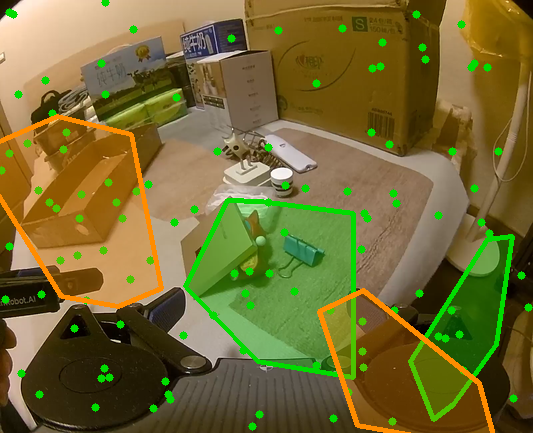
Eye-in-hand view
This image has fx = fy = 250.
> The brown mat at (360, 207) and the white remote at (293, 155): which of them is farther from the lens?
white remote
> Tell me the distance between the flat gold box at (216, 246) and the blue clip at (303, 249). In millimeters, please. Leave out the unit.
91
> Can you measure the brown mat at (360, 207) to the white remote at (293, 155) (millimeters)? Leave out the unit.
161
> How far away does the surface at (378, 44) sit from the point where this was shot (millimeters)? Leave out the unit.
290
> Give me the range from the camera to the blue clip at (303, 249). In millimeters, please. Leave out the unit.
261
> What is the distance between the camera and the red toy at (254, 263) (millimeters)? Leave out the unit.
235
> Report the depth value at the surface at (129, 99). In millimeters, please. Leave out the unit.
614
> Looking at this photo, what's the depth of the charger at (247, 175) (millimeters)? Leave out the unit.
355
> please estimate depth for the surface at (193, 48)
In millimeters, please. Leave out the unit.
567
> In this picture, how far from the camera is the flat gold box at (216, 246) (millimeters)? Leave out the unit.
257
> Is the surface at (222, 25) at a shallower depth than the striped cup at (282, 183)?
No.
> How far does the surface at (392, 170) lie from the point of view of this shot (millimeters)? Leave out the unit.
367
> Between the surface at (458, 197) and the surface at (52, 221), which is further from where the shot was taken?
surface at (458, 197)
